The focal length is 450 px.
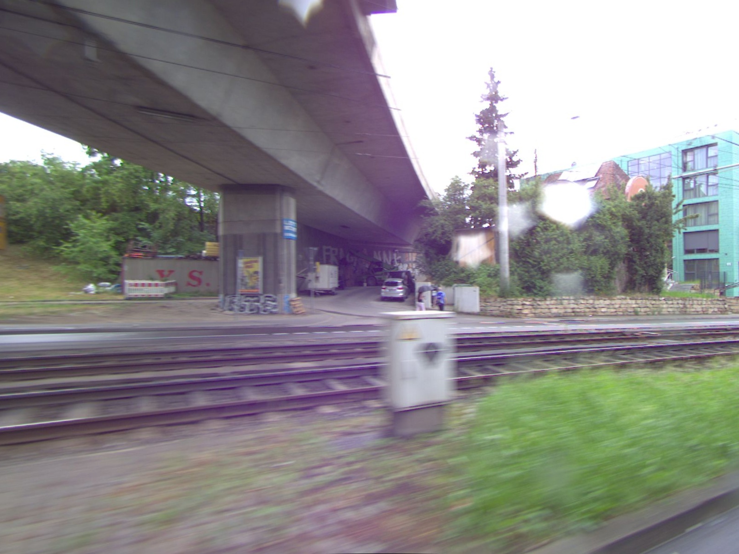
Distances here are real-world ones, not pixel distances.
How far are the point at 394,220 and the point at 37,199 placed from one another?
3015cm

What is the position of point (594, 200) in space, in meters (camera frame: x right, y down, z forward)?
(16.00, -5.25, 31.77)

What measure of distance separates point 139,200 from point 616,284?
134ft

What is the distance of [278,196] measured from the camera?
23.7 metres

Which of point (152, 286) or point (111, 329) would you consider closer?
point (111, 329)

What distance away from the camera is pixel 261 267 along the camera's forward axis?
2374cm

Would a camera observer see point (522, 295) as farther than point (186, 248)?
No

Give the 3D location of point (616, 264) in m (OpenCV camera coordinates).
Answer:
(18.60, -0.89, 33.51)

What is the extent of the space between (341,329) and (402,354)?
11331 mm

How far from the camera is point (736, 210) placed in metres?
46.3

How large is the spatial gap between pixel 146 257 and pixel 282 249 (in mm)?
14498

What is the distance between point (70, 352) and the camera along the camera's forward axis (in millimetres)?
8709

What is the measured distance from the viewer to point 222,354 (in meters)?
9.62

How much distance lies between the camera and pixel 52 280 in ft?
117

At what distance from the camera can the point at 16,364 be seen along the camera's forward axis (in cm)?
822

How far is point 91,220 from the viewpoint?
34137 millimetres

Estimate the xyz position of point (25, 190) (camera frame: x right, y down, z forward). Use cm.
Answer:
(-2909, -698, 3966)

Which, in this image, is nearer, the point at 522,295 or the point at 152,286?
the point at 522,295

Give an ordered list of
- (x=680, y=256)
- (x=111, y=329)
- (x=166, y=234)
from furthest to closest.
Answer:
(x=680, y=256) > (x=166, y=234) > (x=111, y=329)

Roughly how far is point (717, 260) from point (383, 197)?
35793mm

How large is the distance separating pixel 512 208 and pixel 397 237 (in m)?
25.0

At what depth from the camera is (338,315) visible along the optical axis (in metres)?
22.7

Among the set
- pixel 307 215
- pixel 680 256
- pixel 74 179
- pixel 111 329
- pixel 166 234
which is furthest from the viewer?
pixel 680 256
